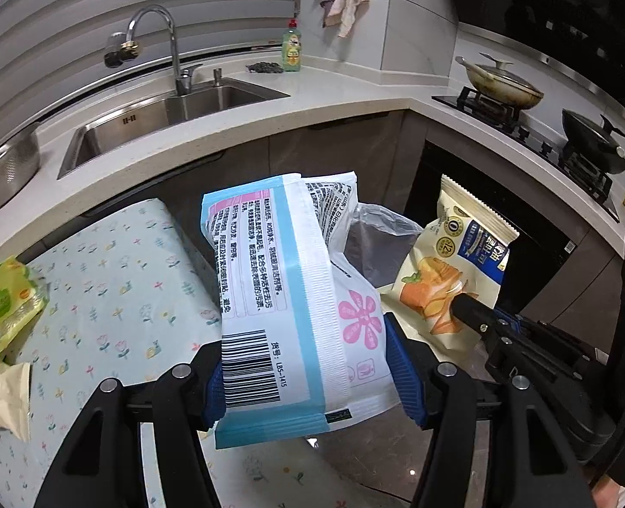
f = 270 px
the worktop located at (108, 278) camera range: 10.8 inches
pixel (274, 124) camera range: 19.2 inches
pixel (328, 85) camera range: 27.4 inches
pixel (386, 359) camera range: 3.8 inches
pixel (463, 191) camera range: 7.3 inches
pixel (123, 341) camera range: 8.8 inches
pixel (115, 138) camera distance: 24.7 inches
sensor-to-pixel (103, 328) distance: 9.0 inches
